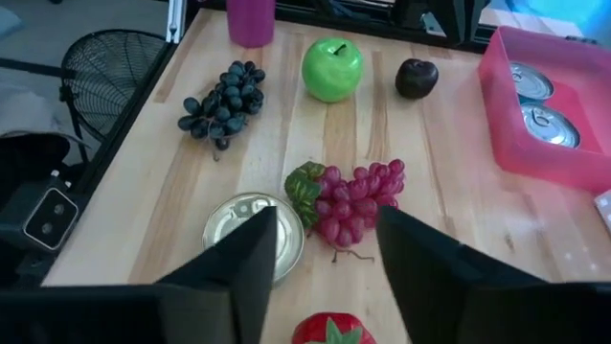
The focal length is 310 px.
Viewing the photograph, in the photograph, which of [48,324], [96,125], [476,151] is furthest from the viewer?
[96,125]

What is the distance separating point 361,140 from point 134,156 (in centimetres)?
27.0

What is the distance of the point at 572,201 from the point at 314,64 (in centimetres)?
36.4

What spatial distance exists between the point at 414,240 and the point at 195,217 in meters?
0.275

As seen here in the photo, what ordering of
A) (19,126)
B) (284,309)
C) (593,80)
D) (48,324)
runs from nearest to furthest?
(48,324) < (284,309) < (593,80) < (19,126)

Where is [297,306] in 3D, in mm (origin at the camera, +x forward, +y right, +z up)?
(280, -7, -120)

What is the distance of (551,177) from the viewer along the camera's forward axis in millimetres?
394

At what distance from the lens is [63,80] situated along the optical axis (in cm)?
101.1

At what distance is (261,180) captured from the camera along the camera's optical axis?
1.148ft

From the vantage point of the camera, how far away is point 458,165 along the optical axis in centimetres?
40.0

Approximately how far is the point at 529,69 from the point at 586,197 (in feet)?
0.715

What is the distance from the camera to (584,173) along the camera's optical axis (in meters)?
0.373

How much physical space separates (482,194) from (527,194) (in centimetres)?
6.3

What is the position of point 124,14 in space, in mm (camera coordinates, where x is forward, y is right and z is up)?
(1871, -1100, 957)

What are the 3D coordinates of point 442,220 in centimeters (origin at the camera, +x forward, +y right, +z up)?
(35.0, 15.4, -5.5)

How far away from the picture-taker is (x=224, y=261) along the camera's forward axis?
0.067m

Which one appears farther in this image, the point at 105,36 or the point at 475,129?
the point at 105,36

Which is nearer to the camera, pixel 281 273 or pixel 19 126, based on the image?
pixel 281 273

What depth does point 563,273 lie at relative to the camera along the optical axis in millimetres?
330

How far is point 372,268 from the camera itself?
30.8 centimetres

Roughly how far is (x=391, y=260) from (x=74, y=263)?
11.79 inches

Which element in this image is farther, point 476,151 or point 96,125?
point 96,125

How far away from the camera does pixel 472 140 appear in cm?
42.8
